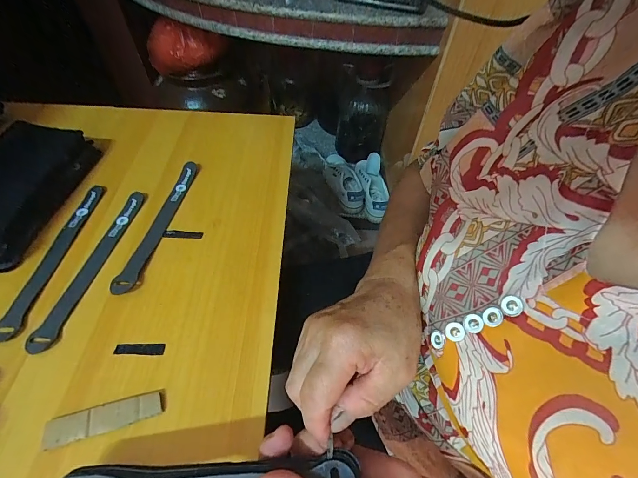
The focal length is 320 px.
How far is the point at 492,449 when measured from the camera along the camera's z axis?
17.7 cm

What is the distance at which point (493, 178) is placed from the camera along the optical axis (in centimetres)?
21.6

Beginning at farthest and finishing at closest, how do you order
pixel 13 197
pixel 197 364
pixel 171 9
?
pixel 171 9 > pixel 13 197 > pixel 197 364

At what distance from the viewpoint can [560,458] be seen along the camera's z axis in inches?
6.02

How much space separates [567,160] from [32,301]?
45.8 centimetres

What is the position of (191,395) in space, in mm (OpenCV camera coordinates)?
(-110, 136, 276)

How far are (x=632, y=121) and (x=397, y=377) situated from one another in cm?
18.0

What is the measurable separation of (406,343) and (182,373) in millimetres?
205

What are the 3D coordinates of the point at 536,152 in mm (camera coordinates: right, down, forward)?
(132, -52, 193)

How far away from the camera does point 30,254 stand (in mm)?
353

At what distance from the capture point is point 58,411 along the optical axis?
263 millimetres

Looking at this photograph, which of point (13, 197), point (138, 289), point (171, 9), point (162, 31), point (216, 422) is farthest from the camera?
point (162, 31)

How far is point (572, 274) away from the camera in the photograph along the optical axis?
6.37 inches

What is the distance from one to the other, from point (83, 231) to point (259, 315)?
23.4 centimetres

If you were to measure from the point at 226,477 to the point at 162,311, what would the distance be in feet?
0.557

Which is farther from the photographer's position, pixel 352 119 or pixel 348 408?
pixel 352 119

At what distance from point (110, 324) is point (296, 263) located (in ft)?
1.985

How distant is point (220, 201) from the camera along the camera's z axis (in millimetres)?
397

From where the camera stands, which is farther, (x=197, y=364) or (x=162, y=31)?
(x=162, y=31)

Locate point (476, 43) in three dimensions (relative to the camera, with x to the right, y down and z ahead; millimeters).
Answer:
(291, -362, 588)

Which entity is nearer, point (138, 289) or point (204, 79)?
point (138, 289)

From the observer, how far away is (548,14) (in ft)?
0.675

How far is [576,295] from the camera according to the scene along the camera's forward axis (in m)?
0.160
